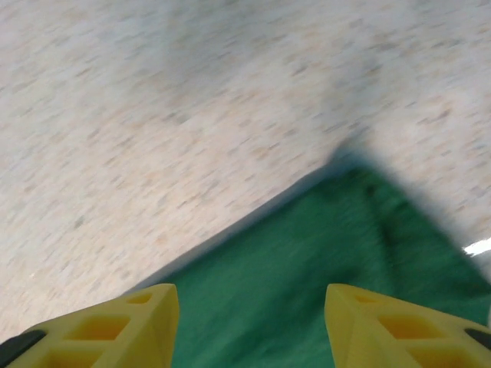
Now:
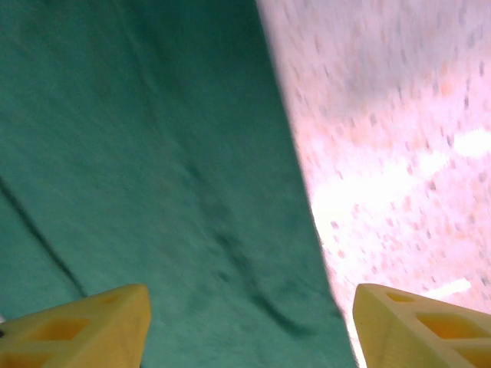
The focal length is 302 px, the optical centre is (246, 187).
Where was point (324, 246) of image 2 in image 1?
out of view
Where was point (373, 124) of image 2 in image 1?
out of view
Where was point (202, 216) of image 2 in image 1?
out of view
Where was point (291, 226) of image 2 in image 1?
out of view
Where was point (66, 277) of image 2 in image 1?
out of view
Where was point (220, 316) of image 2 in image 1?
out of view
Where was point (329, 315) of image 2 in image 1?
out of view
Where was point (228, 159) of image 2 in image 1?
out of view
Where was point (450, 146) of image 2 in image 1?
out of view
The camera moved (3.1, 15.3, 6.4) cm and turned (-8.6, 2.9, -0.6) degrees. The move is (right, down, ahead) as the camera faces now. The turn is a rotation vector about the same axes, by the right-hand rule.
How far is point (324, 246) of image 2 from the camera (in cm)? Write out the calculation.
Match in image 1: out of view, so can't triangulate
Estimated depth ≈ 17.2 cm
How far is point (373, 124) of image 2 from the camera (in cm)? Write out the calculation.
Match in image 1: out of view, so can't triangulate
Estimated depth ≈ 13.6 cm
